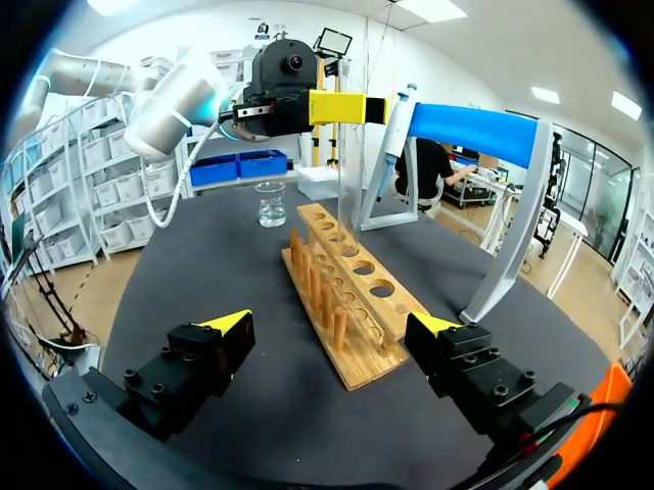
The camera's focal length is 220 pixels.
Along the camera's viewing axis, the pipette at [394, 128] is 32.0 centimetres out.
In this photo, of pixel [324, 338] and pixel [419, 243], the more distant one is pixel [419, 243].
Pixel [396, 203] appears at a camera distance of 59.7 centimetres.
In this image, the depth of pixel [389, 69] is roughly 215.0 centimetres.
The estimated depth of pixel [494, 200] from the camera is 317.6 centimetres.
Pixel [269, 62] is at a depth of 15.6 centimetres.
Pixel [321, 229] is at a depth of 26.6 centimetres.
